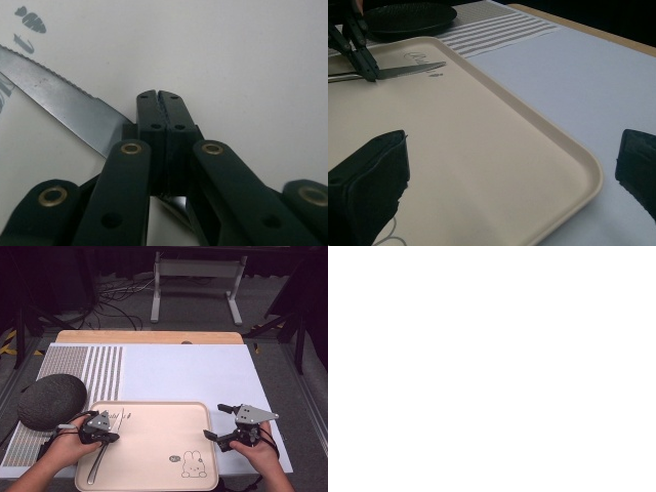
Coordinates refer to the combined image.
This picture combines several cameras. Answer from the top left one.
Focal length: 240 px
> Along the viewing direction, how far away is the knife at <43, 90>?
Around 0.11 metres.
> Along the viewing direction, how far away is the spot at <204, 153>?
Around 0.07 metres.
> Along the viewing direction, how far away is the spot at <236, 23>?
Around 0.13 metres.
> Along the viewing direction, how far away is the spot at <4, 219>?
Around 0.09 metres.
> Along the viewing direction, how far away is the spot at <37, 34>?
Around 0.12 metres.
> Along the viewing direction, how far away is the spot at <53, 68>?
Around 0.11 metres.
